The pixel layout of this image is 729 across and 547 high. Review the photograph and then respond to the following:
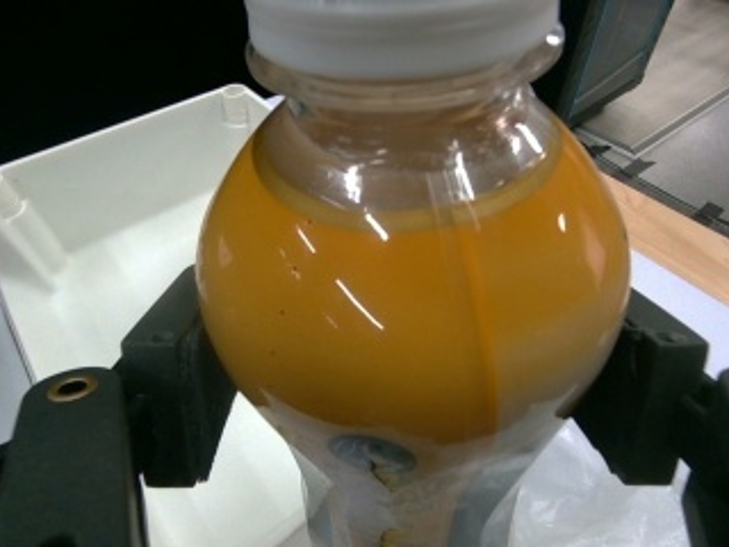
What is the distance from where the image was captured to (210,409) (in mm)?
82

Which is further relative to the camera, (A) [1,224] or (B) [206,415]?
(A) [1,224]

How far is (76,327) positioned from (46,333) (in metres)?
0.018

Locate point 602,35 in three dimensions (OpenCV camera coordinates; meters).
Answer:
(0.691, -0.691, 1.426)

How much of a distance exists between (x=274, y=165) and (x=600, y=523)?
0.251 metres

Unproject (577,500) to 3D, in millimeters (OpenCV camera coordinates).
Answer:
(106, 113, 245)

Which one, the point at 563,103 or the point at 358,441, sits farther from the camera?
the point at 563,103

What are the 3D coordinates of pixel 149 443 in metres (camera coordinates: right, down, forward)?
(-0.032, 0.026, 0.074)

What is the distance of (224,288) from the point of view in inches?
2.63

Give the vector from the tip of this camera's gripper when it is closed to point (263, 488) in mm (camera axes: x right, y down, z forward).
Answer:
(-60, 103, 139)

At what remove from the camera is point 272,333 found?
0.062 m

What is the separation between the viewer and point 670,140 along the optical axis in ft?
5.607

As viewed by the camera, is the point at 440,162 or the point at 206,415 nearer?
the point at 440,162

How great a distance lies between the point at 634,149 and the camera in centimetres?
167.2

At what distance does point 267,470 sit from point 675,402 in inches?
8.81

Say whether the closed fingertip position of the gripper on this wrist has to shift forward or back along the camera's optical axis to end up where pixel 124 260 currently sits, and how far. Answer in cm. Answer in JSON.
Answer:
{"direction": "forward", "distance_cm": 24.7}

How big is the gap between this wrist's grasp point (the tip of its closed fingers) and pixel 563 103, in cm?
158.7

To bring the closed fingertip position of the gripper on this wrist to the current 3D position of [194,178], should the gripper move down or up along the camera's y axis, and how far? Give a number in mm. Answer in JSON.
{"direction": "up", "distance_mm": 82}

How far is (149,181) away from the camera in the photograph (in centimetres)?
37.0

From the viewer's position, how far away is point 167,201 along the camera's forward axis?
38.9cm

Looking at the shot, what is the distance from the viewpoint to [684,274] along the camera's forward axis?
37.8 cm

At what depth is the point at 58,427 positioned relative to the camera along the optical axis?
0.198 feet

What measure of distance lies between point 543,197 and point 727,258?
423 millimetres

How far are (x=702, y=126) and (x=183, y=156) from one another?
1.986m

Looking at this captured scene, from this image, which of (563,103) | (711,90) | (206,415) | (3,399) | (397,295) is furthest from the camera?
(711,90)

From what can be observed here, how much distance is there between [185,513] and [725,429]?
247 mm

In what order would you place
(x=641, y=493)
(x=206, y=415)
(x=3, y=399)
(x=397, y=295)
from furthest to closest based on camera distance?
1. (x=3, y=399)
2. (x=641, y=493)
3. (x=206, y=415)
4. (x=397, y=295)
